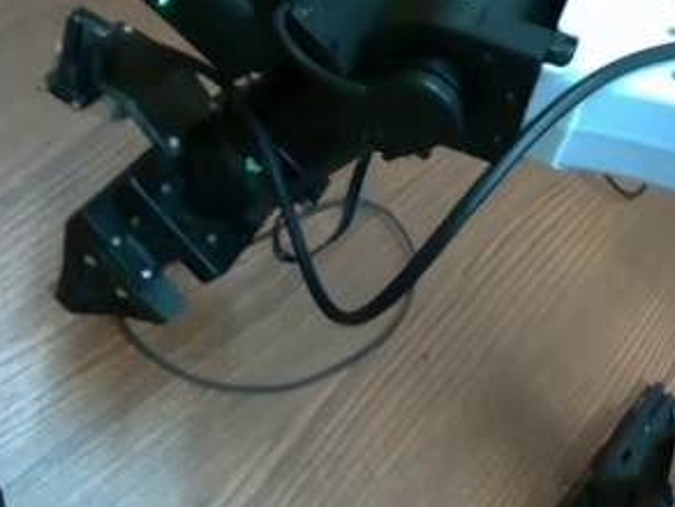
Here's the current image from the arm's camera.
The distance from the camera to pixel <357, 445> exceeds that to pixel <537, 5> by 315 mm.
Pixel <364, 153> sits 334 mm from the camera.
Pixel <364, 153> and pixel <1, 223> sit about 333 mm from each other.
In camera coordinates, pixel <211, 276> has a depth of 370 mm.
